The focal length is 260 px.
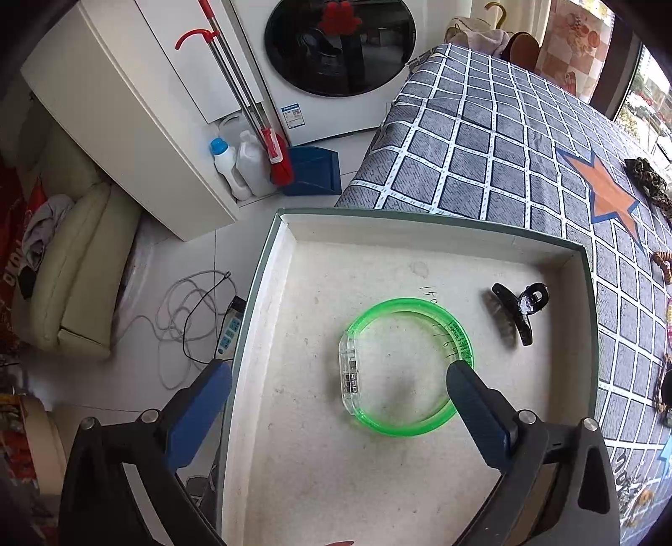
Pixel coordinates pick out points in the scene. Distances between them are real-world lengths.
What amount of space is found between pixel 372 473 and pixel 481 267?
14.6cm

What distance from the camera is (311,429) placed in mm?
138

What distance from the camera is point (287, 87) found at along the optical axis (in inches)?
27.59

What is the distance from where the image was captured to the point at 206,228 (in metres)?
0.92

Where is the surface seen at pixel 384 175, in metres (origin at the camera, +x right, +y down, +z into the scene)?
(0.036, -0.089, 0.190)

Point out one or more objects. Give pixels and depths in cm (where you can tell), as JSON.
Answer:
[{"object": "tray", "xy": [441, 231], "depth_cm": 14.6}, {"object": "green bangle", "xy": [378, 313]}]

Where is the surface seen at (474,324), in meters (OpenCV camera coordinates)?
(0.083, 0.023, 0.142)

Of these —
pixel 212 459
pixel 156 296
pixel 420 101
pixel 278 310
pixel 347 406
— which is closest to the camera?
pixel 347 406

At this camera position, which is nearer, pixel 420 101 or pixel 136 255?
pixel 420 101

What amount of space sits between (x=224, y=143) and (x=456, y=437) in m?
1.01

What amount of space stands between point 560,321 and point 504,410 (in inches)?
4.63

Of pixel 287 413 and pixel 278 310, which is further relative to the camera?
pixel 278 310

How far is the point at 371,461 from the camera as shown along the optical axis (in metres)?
0.12

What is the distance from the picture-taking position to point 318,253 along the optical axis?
0.18 metres

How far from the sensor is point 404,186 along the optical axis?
0.19 meters

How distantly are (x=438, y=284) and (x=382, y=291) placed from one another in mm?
36

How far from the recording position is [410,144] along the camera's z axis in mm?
195

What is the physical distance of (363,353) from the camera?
0.15 metres
